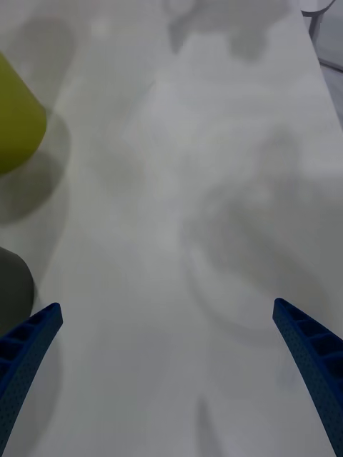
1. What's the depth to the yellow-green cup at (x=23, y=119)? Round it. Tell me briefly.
42cm or so.
